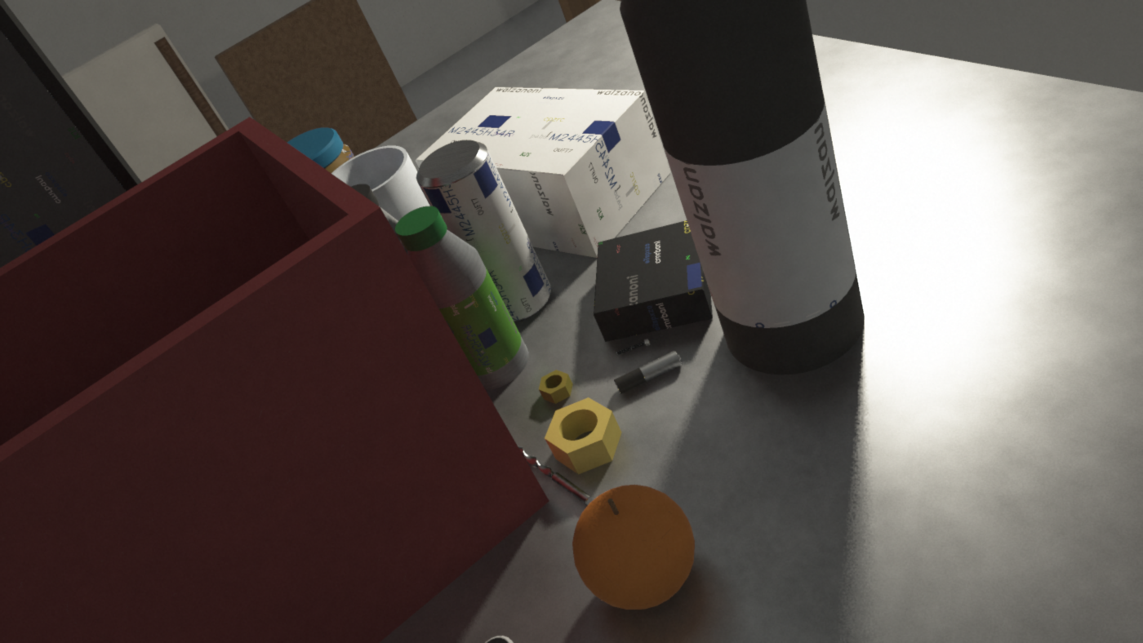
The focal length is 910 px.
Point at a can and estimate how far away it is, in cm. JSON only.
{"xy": [486, 222], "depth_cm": 62.5}
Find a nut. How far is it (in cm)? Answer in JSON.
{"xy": [553, 382], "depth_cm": 61.4}
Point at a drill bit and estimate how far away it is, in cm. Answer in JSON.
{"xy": [558, 479], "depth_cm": 54.6}
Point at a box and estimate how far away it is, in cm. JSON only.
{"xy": [568, 159], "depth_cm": 67.6}
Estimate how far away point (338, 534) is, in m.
0.47
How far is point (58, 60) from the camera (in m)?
2.93
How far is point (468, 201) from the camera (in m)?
0.61
